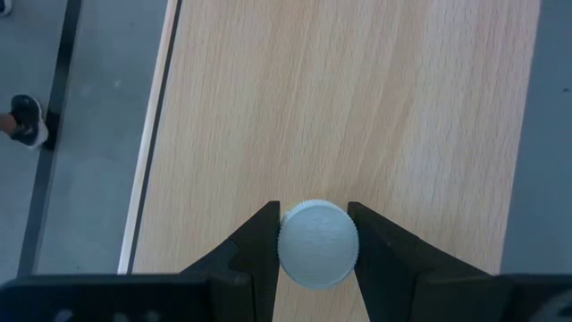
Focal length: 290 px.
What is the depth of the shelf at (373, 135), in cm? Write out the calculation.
Actual size ≈ 19.5 cm
Opposite edges: (157, 135), (519, 136)
Apparent size = √((519 - 157)² + (136 - 135)²) = 362 px
Depth = focal length × actual size / apparent size = 290 × 19.5 / 362 = 15.6 cm
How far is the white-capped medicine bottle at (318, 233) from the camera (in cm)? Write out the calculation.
Actual size ≈ 2.7 cm
Opposite edges: (314, 288), (322, 200)
Apparent size = √((322 - 314)² + (288 - 200)²) = 88 px
Depth = focal length × actual size / apparent size = 290 × 2.7 / 88 = 8.9 cm
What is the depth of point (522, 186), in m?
0.18
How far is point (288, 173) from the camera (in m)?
0.16
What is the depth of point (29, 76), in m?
1.22
